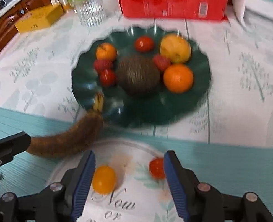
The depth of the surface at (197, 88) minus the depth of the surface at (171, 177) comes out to 151 mm.
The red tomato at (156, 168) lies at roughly 192 mm from the camera.
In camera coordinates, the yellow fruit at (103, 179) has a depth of 185 mm.
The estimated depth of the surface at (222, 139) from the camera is 221 mm.
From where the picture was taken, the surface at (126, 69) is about 231 mm away.
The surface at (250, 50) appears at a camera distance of 312 mm.
